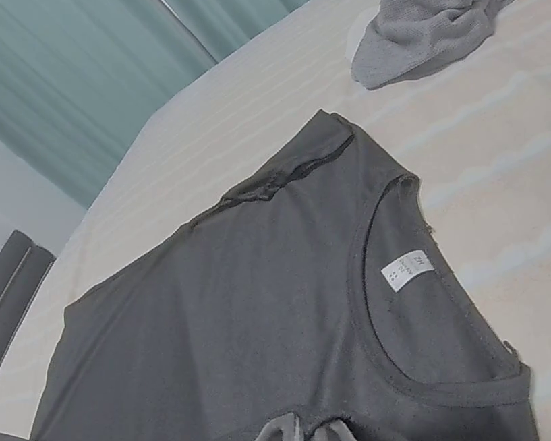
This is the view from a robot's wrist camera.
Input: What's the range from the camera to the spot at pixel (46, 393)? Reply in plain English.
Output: I'd estimate 0.448 m.
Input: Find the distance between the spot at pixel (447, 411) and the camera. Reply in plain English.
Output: That's 0.143 m.
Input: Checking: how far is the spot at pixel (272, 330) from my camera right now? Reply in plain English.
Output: Maybe 0.253 m.
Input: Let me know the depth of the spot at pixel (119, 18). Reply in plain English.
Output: The depth is 1.534 m.
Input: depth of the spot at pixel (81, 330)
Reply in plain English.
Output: Roughly 0.500 m.
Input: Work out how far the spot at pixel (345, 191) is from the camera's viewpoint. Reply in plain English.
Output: It's about 0.311 m away.
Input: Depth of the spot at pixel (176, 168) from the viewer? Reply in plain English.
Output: Somewhere near 0.710 m.
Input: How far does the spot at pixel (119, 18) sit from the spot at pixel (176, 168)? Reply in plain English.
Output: 1.346 m
